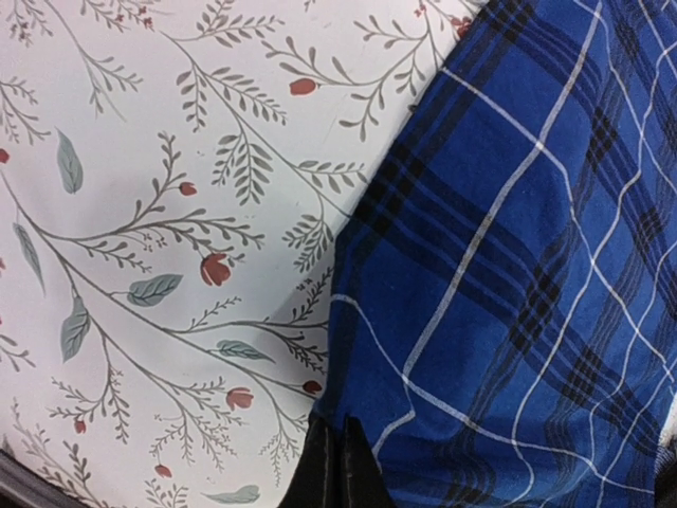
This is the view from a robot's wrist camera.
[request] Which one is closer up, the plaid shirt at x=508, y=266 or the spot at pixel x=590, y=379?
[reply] plaid shirt at x=508, y=266
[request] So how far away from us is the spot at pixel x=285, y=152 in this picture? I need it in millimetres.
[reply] 136
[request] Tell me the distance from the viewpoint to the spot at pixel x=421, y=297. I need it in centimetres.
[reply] 14.1
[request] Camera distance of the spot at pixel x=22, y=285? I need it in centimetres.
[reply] 10.9
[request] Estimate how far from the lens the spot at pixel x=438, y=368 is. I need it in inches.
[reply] 5.6
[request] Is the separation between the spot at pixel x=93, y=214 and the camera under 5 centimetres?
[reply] no
